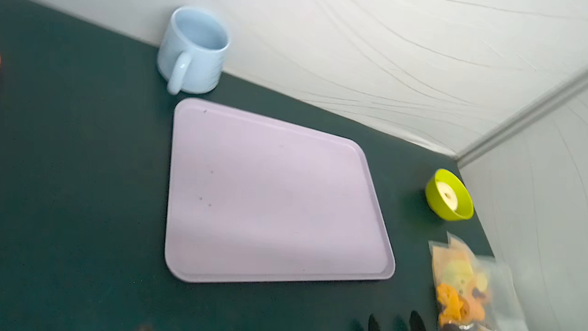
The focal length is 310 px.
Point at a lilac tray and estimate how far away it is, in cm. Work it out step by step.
Location: (274, 210)
Endpoints: (279, 120), (279, 280)
Size in the image = 280 - 120 = 160 px
Actual size ≈ 27.0 cm
Depth = focal length · actual size / size in the image = 310 · 27.0 / 160 = 52.3 cm
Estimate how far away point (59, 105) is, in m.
0.40
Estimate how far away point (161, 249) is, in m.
0.37
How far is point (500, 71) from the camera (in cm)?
65.7
